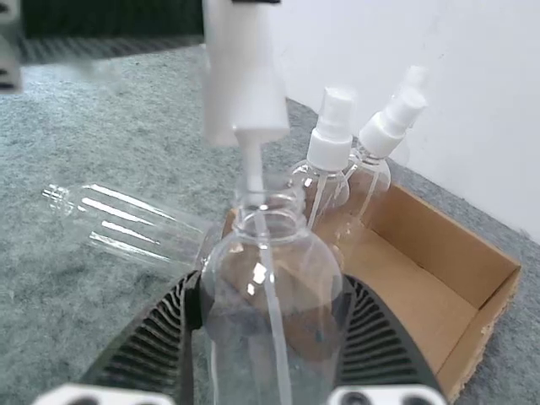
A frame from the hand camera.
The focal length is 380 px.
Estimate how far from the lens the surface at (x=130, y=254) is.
27.1 cm

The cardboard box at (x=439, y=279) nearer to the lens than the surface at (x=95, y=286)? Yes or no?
no

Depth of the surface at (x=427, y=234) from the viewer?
33.5 cm

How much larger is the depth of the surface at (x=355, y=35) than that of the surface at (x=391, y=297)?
18.2 cm

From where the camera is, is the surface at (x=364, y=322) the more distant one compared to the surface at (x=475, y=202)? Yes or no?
no

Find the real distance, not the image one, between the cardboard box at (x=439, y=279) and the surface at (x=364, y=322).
27.4 cm

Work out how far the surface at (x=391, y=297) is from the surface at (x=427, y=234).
6.8 cm

